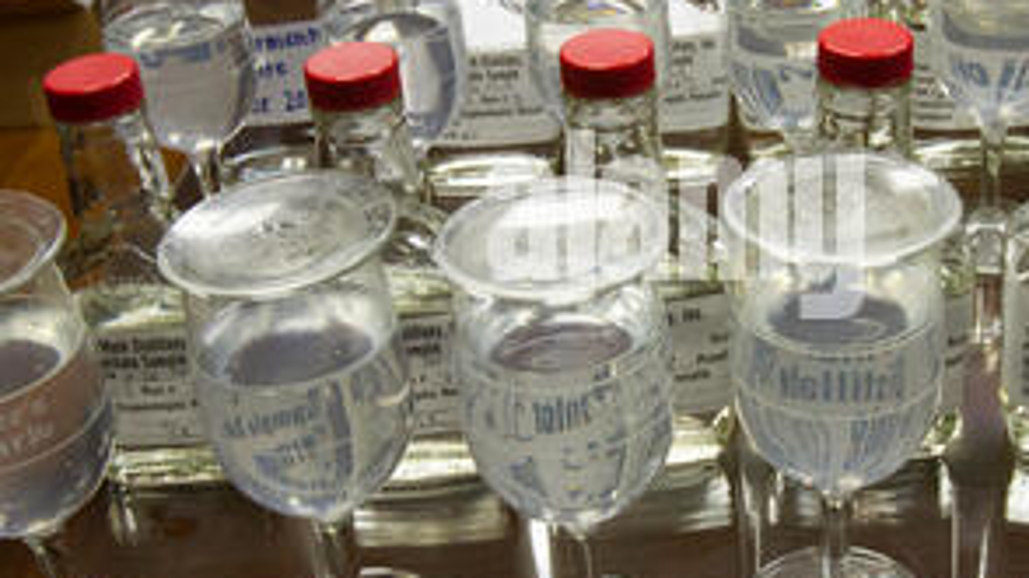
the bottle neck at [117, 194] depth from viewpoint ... 647 millimetres
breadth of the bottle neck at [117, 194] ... 29 millimetres
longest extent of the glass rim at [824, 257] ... 63 millimetres
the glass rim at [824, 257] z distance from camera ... 544 millimetres
